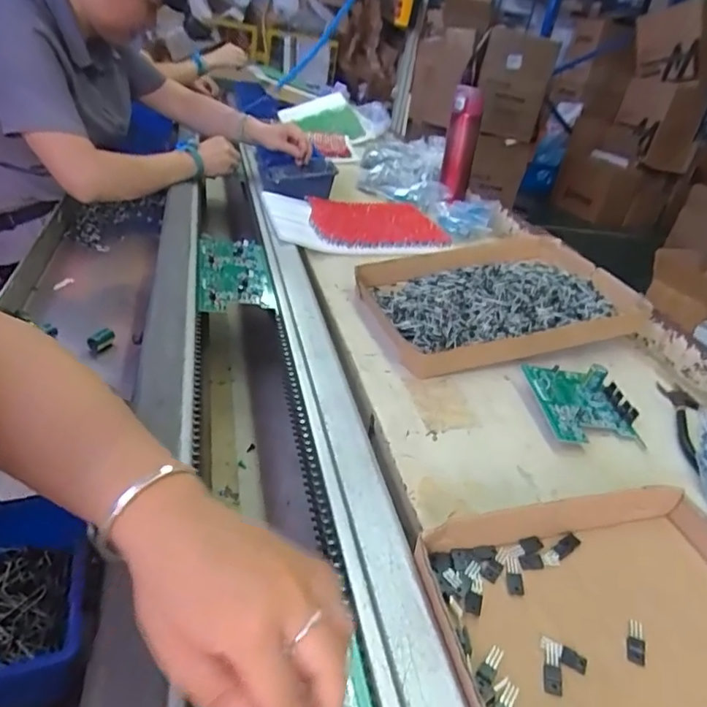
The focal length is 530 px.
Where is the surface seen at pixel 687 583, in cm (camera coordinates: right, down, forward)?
(23.6, 16.2, 37.1)

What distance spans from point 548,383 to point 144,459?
1.397ft

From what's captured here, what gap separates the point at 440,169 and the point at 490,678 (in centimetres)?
114.6

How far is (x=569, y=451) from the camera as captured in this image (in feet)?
1.618

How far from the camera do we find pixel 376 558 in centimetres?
35.8

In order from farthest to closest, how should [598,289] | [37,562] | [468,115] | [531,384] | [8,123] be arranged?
[468,115], [8,123], [598,289], [531,384], [37,562]

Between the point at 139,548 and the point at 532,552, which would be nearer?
the point at 139,548

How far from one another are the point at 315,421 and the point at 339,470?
6.9 cm

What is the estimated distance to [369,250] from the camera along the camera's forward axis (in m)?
0.896

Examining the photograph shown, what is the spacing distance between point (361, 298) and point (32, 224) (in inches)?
29.10

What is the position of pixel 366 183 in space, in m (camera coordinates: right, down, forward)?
(0.030, -0.403, 1.250)

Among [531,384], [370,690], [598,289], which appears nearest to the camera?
[370,690]

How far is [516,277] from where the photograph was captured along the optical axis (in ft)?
2.340

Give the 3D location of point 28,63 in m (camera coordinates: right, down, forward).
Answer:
(-0.535, -0.476, 0.866)

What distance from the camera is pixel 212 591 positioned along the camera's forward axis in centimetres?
22.9

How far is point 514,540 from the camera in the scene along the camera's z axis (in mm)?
387

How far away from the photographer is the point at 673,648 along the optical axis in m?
0.336

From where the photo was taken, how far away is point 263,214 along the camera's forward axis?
0.924 meters

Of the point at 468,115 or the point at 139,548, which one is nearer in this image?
the point at 139,548

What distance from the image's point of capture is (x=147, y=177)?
0.930 meters

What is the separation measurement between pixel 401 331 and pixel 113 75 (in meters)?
0.884

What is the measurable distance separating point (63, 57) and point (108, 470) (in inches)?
35.58

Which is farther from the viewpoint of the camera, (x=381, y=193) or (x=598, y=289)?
(x=381, y=193)
